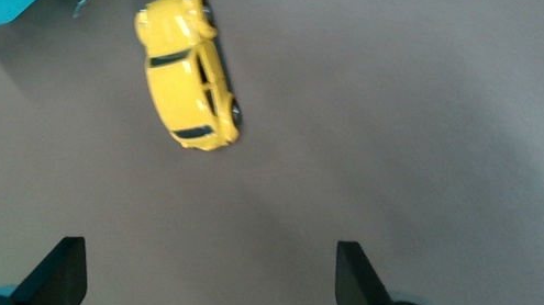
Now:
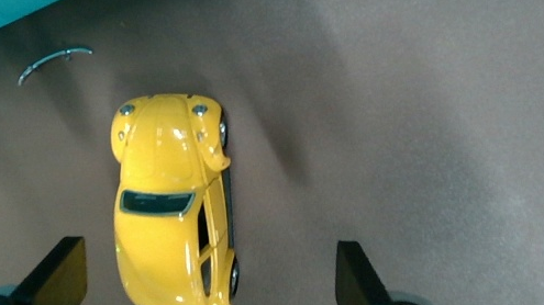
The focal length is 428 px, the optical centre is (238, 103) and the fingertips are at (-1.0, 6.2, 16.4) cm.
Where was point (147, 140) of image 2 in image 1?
[158, 23]
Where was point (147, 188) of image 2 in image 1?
[163, 52]
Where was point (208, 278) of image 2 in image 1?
[212, 103]
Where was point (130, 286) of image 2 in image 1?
[163, 113]
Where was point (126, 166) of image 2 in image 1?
[148, 42]
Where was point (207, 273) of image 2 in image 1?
[211, 100]
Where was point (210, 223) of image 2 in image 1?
[207, 67]
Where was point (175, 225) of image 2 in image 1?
[182, 67]
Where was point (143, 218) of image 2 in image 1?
[162, 67]
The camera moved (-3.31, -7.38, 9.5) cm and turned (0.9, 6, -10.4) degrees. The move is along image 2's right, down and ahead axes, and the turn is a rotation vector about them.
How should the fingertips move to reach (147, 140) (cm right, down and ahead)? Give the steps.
Match in image 1: (158, 23)
Lens distortion: small
With the camera's turn undone = (158, 23) rotated by (-0.9, -6, 10.4) degrees = (127, 11)
Disparity in y = 11 - 140 = -129 px
Pixels from centre = 11 - 103 = -92 px
Depth = (focal length * move down - pixels from centre * move ahead) / disparity = (428 * (-7.38) - (-92) * 9.5) / (-129) = (-3158.64 - (-874)) / (-129) = -2284.64 / (-129) = 17.7 cm
Right of the camera = (x - centre x) * depth / focal length = (147 - 238) * 17.7 / 428 = -3.8 cm
Down from the camera = (y - centre y) * depth / focal length = (140 - 103) * 17.7 / 428 = 1.5 cm
Offset = (right, down, depth) - fingertips = (-3.8, 1.5, 17.7) - (-1.0, 6.2, 16.4) = (-2.8, -4.7, 1.3) cm
Between the fingers? no
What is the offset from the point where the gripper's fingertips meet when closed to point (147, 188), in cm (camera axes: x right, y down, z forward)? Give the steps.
Match in image 1: (163, 52)
Lens distortion: small
With the camera's turn undone = (163, 52) rotated by (-0.9, -6, 10.4) degrees = (126, 41)
Disparity in y = 41 - 188 = -147 px
Pixels from centre = 41 - 103 = -62 px
Depth = (focal length * move down - pixels from centre * move ahead) / disparity = (428 * (-7.38) - (-62) * 9.5) / (-147) = (-3158.64 - (-589)) / (-147) = -2569.64 / (-147) = 17.5 cm
Right of the camera = (x - centre x) * depth / focal length = (147 - 238) * 17.5 / 428 = -3.7 cm
Down from the camera = (y - centre y) * depth / focal length = (188 - 103) * 17.5 / 428 = 3.5 cm
Offset = (right, down, depth) - fingertips = (-3.7, 3.5, 17.5) - (-1.0, 6.2, 16.4) = (-2.7, -2.7, 1.1) cm
Between the fingers? no
